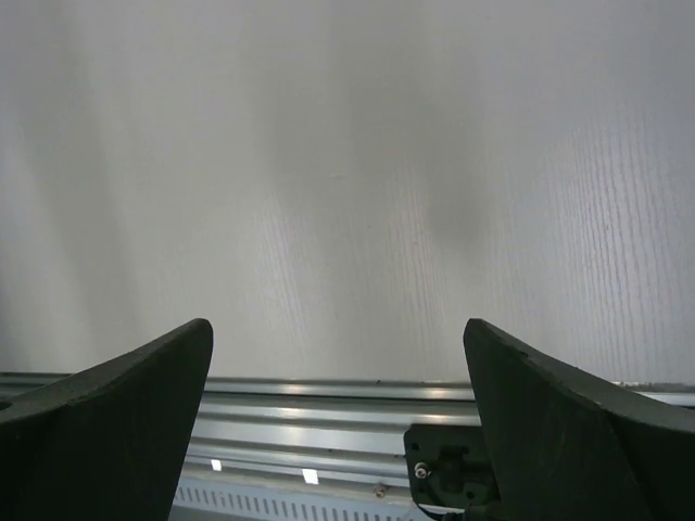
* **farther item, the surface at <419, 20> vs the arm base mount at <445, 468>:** the arm base mount at <445, 468>
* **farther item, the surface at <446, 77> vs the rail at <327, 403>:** the rail at <327, 403>
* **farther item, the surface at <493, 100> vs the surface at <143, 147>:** the surface at <143, 147>
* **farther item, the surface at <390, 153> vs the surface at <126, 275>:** the surface at <126, 275>
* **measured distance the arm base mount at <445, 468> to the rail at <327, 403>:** 114 millimeters
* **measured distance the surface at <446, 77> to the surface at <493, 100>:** 35 millimeters
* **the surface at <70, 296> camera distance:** 470 millimeters
